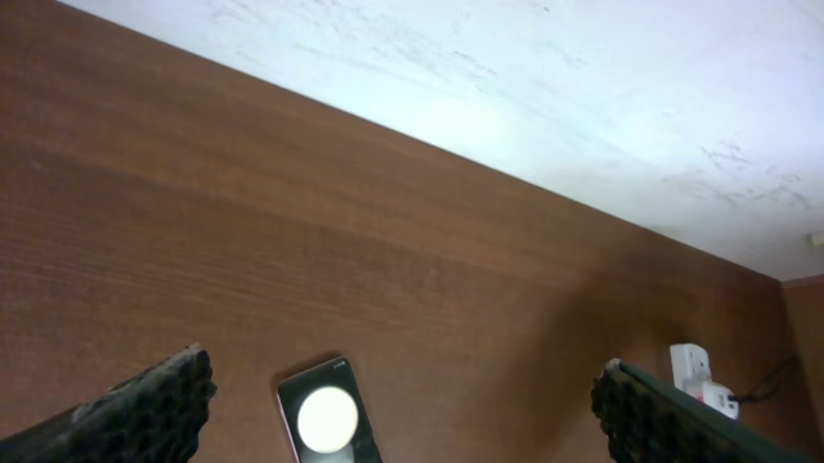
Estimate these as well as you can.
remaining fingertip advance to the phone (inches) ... 8.2
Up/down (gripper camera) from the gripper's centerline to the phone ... down
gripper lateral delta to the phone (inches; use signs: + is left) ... +3.4
